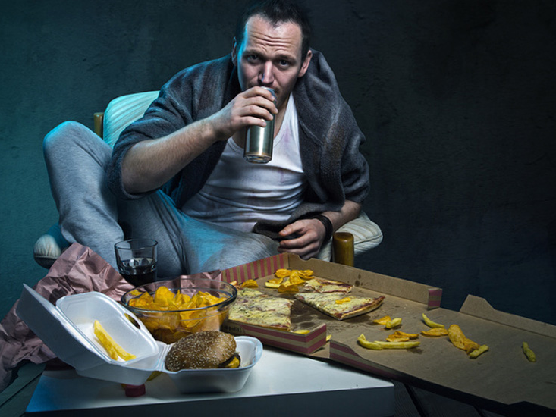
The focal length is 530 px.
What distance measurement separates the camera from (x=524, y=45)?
2699 millimetres

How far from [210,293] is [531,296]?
239 centimetres

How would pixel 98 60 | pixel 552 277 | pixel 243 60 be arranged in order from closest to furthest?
pixel 243 60
pixel 98 60
pixel 552 277

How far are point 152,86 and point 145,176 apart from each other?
3.56 ft

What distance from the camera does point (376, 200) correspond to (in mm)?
2764

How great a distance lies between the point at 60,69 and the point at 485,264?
7.73 ft

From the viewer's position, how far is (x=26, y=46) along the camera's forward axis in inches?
91.3

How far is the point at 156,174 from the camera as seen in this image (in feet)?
5.01

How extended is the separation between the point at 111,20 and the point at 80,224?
1.27 m

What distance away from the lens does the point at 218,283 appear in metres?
1.08

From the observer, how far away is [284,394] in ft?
2.61

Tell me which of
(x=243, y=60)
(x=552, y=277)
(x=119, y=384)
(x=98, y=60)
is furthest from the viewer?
(x=552, y=277)

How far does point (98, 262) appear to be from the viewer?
1.16m

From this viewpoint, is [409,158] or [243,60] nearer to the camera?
[243,60]

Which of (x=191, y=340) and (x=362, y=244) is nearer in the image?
(x=191, y=340)

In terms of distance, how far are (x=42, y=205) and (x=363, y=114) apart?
1630 millimetres

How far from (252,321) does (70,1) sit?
196cm

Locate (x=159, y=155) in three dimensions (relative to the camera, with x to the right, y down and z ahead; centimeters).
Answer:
(-34, -15, 151)

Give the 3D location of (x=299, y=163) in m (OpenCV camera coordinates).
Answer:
(0.07, -0.16, 1.86)

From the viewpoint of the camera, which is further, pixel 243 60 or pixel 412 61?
pixel 412 61

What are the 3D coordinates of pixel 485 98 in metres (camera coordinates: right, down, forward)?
(1.05, -0.56, 2.74)

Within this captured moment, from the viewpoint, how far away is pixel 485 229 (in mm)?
2849

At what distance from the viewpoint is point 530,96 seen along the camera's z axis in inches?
108
